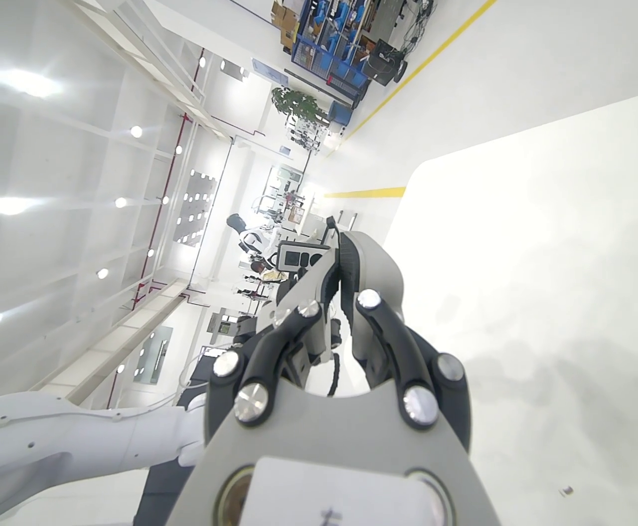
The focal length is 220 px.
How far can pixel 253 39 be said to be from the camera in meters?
4.073

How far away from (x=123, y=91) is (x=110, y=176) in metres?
1.675

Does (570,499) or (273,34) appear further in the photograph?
(273,34)

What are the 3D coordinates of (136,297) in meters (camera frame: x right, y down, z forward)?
(-5.321, 1.357, 5.855)

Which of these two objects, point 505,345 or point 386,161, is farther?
point 386,161

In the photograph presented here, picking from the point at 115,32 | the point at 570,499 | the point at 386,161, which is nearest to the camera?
the point at 570,499

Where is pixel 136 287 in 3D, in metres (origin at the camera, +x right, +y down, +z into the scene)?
(-5.301, 1.093, 5.846)

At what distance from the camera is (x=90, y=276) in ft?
14.700

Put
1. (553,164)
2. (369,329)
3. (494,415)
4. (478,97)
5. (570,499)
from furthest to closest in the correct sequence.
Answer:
1. (478,97)
2. (553,164)
3. (494,415)
4. (570,499)
5. (369,329)

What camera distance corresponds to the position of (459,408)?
61 mm

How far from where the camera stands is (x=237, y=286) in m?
6.516

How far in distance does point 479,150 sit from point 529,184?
0.466 feet

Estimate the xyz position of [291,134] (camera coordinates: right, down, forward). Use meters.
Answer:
(-1.422, -3.379, 6.704)

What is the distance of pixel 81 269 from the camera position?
4.271 m

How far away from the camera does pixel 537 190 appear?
299 millimetres

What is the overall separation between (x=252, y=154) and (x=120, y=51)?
3315 millimetres

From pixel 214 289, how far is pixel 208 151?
4213 mm

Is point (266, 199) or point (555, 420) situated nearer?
point (555, 420)

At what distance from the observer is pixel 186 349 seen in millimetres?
5786

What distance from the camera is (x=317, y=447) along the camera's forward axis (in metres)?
0.052

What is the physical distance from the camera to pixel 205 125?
6.702 metres

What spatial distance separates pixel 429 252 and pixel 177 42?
24.013 ft

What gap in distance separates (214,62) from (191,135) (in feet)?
6.726
